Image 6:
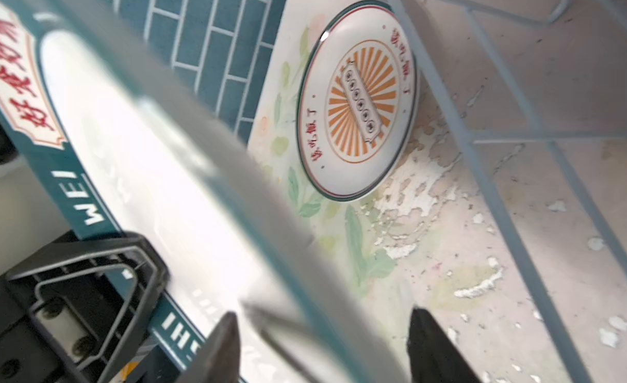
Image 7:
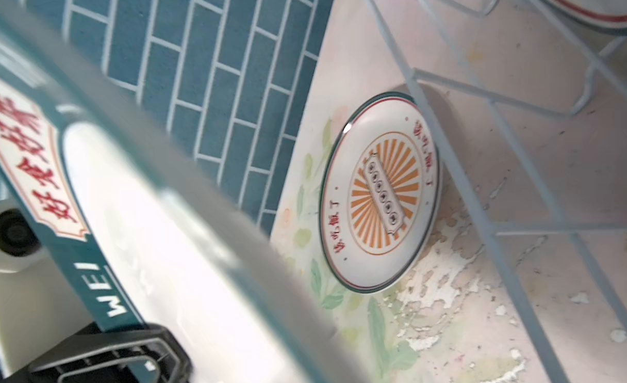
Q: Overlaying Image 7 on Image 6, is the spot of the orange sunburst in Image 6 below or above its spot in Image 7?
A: Above.
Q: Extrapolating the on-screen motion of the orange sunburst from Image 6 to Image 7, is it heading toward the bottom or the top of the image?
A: The bottom.
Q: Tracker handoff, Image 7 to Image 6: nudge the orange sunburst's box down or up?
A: Up.
